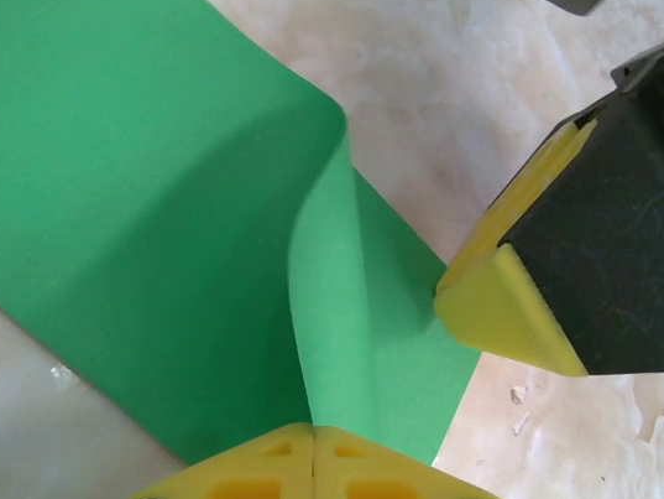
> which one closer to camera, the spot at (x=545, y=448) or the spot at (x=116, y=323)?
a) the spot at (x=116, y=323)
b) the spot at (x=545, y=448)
a
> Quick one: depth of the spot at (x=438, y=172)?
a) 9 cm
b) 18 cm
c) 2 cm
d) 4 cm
b
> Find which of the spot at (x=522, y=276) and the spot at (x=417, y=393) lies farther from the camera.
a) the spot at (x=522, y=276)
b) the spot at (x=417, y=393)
b
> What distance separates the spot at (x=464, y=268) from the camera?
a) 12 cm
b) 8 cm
a
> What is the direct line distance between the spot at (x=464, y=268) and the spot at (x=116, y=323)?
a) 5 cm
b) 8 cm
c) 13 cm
b
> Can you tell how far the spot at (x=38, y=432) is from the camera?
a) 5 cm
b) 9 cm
b
